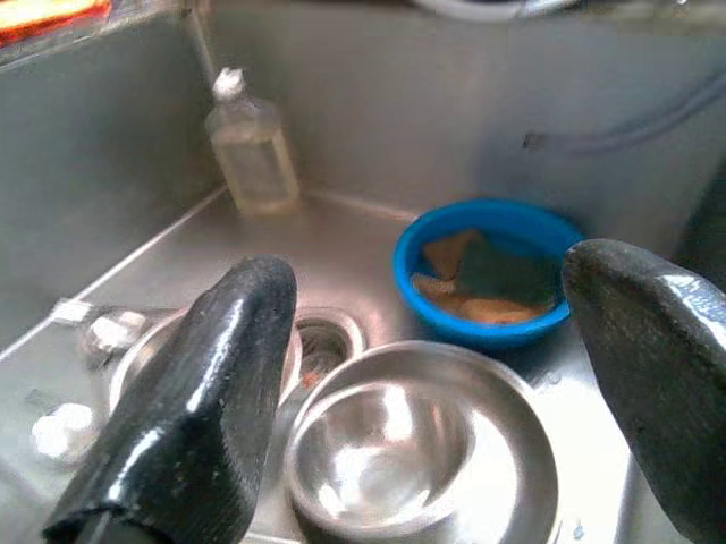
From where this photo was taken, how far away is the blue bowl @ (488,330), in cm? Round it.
32 centimetres
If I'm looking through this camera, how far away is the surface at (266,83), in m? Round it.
0.46 metres
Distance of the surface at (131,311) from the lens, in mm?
436 millimetres
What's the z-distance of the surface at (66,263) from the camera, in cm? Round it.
45 centimetres
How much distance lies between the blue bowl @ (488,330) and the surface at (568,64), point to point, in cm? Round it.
20 centimetres
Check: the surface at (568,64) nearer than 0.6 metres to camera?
yes
